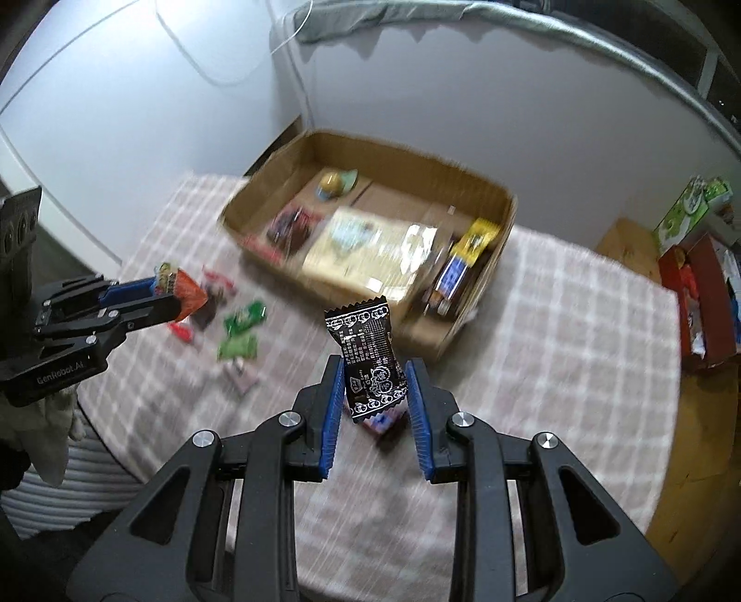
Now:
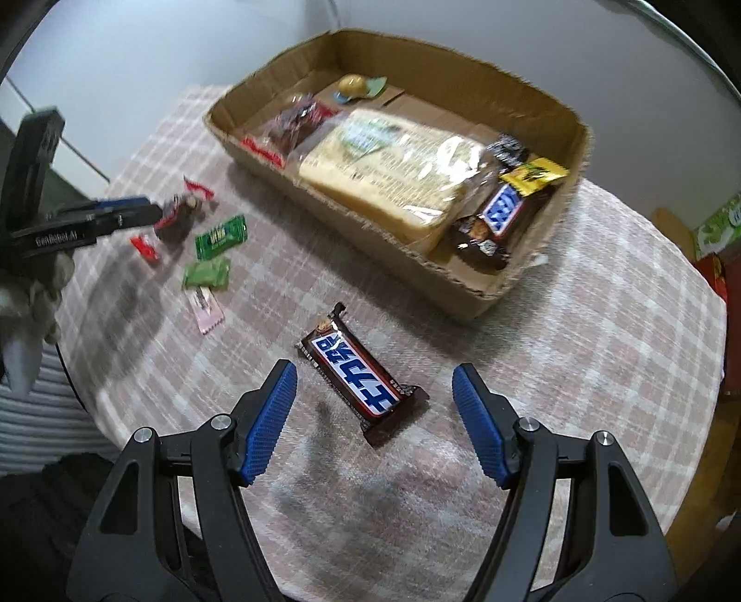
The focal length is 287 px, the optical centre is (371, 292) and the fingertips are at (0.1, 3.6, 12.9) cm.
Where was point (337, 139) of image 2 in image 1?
[327, 242]
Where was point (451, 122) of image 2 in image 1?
[410, 207]
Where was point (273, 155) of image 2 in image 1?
[279, 254]
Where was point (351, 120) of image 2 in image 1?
[336, 224]
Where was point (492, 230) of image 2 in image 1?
[444, 295]
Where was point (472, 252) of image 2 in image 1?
[432, 313]
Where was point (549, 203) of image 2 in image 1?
[487, 265]
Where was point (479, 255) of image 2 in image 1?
[436, 316]
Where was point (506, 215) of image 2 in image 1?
[456, 280]
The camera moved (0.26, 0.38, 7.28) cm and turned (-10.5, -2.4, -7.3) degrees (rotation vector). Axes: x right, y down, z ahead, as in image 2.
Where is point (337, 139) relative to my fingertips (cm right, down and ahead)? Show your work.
Same point in image 1: (327, 242)
Lens distortion: too large to triangulate
Depth ≈ 17.1 cm
Right of the camera ≈ -2.3 cm
Down from the camera ≈ -10.2 cm
Offset = (right, down, depth) - fingertips = (-2.3, -10.2, 17.1) - (0.1, 3.6, 12.9) = (-2.4, -13.8, 4.2) cm
Between the fingers? no
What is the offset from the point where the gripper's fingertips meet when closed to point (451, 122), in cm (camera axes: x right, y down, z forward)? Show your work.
Same point in image 1: (410, 207)
Lens distortion: too large to triangulate
Depth ≈ 20.4 cm
Right of the camera ≈ 6.7 cm
Down from the camera ≈ -14.4 cm
Offset = (right, down, depth) - fingertips = (6.7, -14.4, 20.4) - (0.1, 3.6, 12.9) = (6.6, -18.0, 7.5) cm
Between the fingers? no
